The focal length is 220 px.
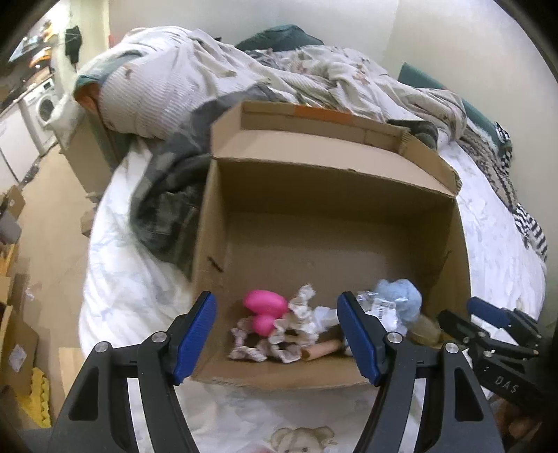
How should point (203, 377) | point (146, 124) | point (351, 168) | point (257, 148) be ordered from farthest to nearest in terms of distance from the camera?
point (146, 124), point (257, 148), point (351, 168), point (203, 377)

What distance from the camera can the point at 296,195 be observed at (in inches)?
9.07

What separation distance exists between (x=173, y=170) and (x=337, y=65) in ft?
1.707

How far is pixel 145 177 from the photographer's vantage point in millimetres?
234

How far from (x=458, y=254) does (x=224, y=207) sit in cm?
28.4

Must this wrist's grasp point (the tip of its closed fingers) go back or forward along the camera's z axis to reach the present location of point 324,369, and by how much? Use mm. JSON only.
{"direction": "forward", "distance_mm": 36}

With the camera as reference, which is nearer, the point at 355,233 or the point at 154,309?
the point at 154,309

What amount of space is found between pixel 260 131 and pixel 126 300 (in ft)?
1.008

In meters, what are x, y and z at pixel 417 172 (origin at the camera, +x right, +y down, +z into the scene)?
(0.193, -0.089, 0.239)

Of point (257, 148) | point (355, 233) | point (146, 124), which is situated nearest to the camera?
point (257, 148)

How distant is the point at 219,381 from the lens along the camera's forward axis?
124 mm

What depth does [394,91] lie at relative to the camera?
61.1 cm

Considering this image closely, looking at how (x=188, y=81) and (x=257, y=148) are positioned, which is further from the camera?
(x=188, y=81)

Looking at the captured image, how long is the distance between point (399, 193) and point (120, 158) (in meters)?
0.555

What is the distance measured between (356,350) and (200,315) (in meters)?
0.072

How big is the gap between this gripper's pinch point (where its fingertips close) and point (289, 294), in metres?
0.121

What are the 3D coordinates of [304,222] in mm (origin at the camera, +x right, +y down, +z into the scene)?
(36, -18, 278)

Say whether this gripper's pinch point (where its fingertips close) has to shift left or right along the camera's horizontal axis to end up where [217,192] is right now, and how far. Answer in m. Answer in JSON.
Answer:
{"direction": "left", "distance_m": 0.055}

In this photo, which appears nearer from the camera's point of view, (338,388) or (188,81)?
(338,388)

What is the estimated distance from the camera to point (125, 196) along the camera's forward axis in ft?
1.022

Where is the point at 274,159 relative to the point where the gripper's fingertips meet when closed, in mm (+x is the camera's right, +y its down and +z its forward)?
(-2, -103, 50)

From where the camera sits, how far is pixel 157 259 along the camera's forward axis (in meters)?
0.257

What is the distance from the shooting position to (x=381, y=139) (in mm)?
324

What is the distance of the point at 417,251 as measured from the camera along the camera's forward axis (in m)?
0.272

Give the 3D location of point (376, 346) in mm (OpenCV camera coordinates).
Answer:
(38, 42, 68)

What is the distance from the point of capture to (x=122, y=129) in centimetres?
32.7

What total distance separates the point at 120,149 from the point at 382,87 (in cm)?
92.0
